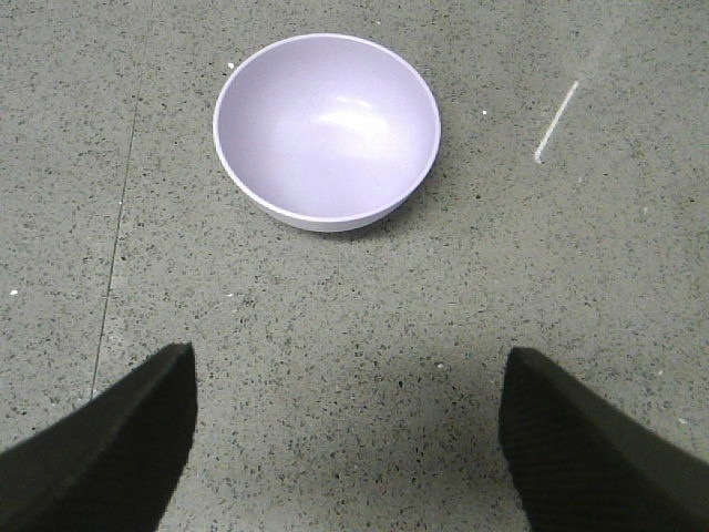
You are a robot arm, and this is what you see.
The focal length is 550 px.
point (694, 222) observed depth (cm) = 37.6
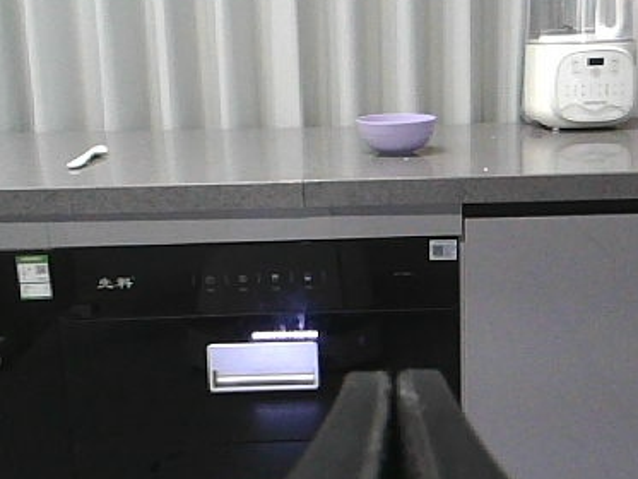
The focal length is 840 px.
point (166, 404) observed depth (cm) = 130.1
